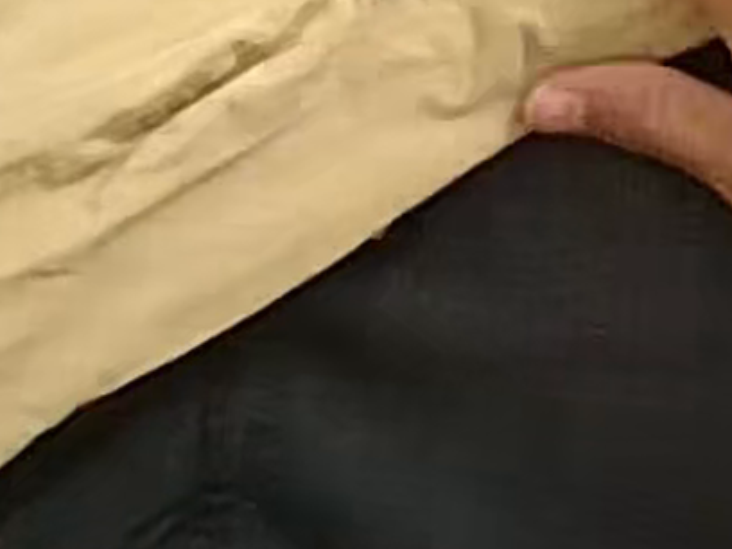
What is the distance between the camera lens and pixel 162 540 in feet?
1.156

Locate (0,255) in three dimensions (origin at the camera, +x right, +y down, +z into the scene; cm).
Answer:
(-8.1, -0.4, 30.7)

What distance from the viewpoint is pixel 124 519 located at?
0.352 meters

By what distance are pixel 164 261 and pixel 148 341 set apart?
0.020 meters

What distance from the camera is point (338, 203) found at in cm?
34.0

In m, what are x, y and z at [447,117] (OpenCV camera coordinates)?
(0.019, -0.038, 0.347)

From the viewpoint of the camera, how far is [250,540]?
1.165ft

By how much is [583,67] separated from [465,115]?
0.029 metres

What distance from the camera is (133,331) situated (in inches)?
12.68

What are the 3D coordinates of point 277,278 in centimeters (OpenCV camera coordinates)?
(-2.1, 0.1, 33.7)

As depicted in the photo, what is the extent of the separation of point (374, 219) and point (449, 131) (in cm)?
2.8

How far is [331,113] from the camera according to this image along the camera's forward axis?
334 mm

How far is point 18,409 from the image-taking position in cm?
31.6

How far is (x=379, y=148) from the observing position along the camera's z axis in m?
0.342

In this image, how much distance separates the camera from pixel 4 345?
0.309m
